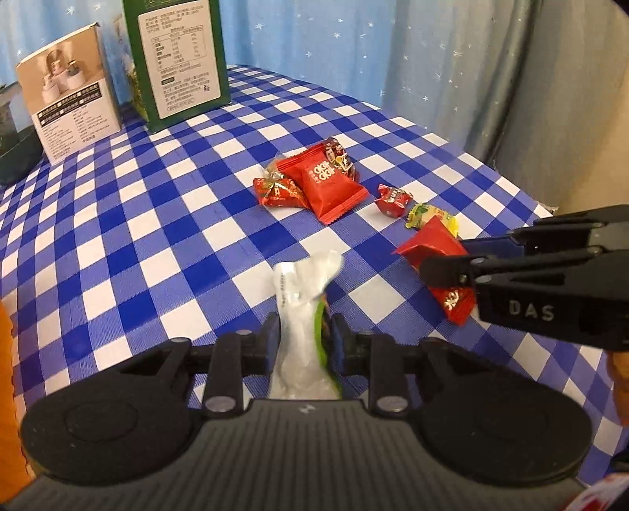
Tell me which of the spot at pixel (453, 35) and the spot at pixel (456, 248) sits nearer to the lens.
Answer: The spot at pixel (456, 248).
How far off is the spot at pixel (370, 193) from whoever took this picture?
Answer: 254 mm.
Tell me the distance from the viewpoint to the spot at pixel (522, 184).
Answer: 901 mm.
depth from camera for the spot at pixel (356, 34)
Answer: 658 mm.
